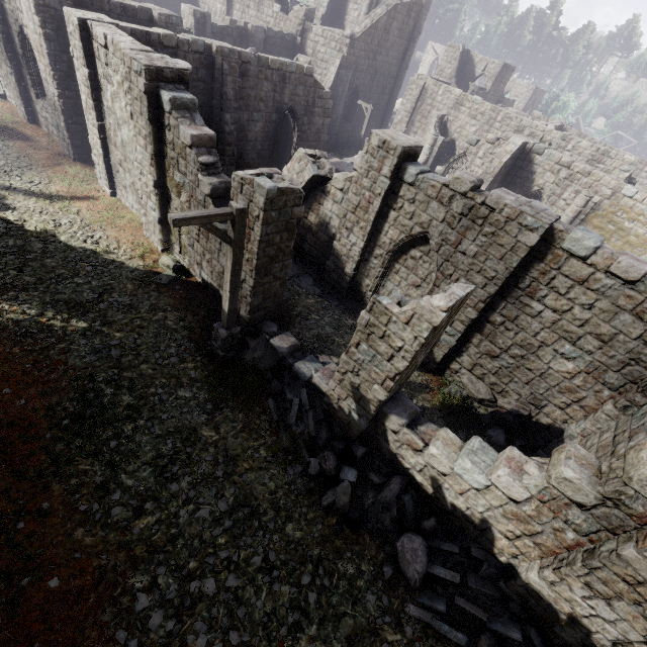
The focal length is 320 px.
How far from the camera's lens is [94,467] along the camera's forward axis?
672cm

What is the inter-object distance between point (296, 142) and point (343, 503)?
1995cm

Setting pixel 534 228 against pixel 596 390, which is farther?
pixel 596 390

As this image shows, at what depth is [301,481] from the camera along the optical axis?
25.3 ft

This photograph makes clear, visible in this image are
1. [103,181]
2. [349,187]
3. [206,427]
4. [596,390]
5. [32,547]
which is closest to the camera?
[32,547]

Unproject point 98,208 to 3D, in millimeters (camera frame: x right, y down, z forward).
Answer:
(-9360, -4774, 13461)

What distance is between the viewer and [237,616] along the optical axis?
5695mm

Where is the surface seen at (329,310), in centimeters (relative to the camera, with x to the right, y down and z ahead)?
(22, -50, 1288)

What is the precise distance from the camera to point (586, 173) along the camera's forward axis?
1786 cm

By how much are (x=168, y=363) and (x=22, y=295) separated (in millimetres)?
4713

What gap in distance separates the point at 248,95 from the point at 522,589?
810 inches

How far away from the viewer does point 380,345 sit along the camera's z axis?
645cm

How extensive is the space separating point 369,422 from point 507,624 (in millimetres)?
4588

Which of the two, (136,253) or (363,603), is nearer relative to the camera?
(363,603)

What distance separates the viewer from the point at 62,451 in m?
6.77

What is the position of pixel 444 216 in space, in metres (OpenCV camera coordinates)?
(3.72, -3.28, 9.96)

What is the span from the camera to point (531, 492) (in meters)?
5.73

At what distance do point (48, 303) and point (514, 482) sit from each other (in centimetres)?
1234

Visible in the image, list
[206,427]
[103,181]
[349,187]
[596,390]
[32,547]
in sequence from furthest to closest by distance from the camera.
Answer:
[103,181], [349,187], [596,390], [206,427], [32,547]

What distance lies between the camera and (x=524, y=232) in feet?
27.5

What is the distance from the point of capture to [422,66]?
179 feet

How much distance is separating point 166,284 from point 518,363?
11.9 meters
